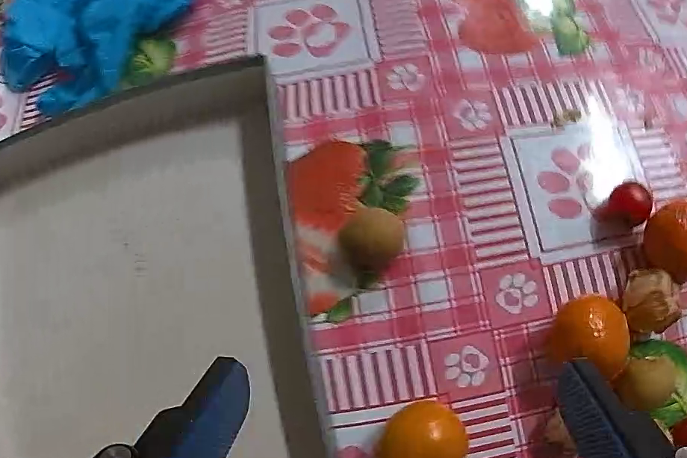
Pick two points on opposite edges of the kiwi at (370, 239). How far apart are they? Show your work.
True size ≈ 2.7 cm
Endpoints: (347, 220), (395, 260)
Size in pixels = sqrt((395 - 347)^2 + (260 - 220)^2) = 62 px
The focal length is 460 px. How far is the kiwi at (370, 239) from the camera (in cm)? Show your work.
Depth = focal length * true size / size in pixels = 460 * 2.7 / 62 = 20.0 cm
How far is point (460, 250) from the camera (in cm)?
21.4
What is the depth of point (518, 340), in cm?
20.2
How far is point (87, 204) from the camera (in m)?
0.215
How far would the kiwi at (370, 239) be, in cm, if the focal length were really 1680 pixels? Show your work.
Depth = focal length * true size / size in pixels = 1680 * 2.7 / 62 = 73.2 cm
